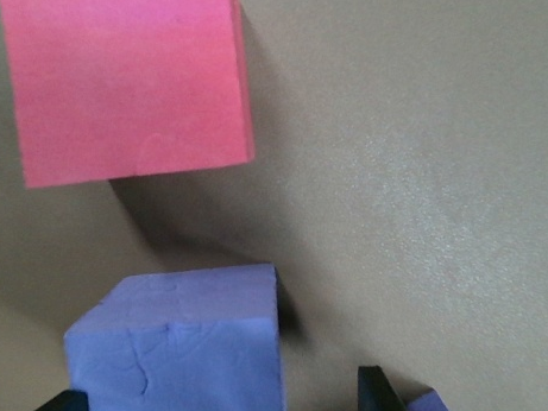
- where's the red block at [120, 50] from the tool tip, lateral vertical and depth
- 23 mm left, 104 mm up, 38 mm back.
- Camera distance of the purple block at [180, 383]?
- Approx. 126 mm.
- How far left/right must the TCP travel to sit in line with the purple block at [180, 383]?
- 10 mm left.
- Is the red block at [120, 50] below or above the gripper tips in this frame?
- Above.
